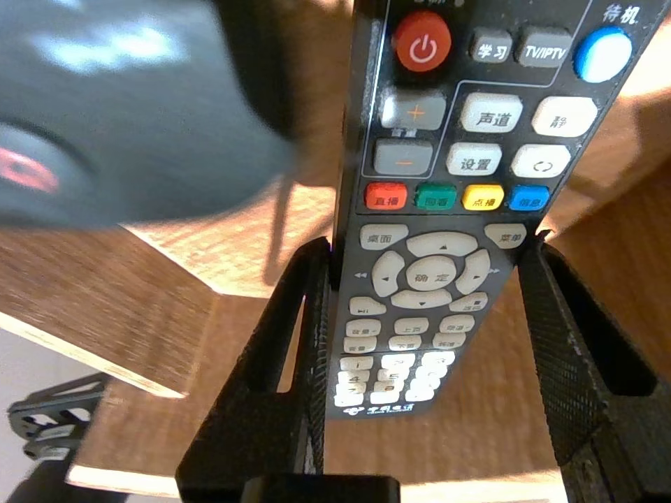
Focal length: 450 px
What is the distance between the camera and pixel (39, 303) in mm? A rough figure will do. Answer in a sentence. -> Pixel (39, 303) is at a depth of 195 millimetres.
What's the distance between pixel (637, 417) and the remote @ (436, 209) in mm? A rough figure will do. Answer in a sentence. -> Measured in 3D, the distance from pixel (637, 417) to the remote @ (436, 209) is 51 millimetres.
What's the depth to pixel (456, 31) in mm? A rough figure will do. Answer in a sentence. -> Pixel (456, 31) is at a depth of 68 millimetres.
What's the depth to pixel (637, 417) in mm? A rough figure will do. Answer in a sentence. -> Pixel (637, 417) is at a depth of 62 millimetres.
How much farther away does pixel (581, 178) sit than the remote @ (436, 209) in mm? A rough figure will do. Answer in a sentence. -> Taking the remote @ (436, 209) as the reference, pixel (581, 178) is farther away by 89 millimetres.
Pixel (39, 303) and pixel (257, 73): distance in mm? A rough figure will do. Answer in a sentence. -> The Euclidean distance from pixel (39, 303) to pixel (257, 73) measures 132 millimetres.
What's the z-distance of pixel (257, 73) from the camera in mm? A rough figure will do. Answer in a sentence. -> Measured from the camera, pixel (257, 73) is 157 millimetres away.
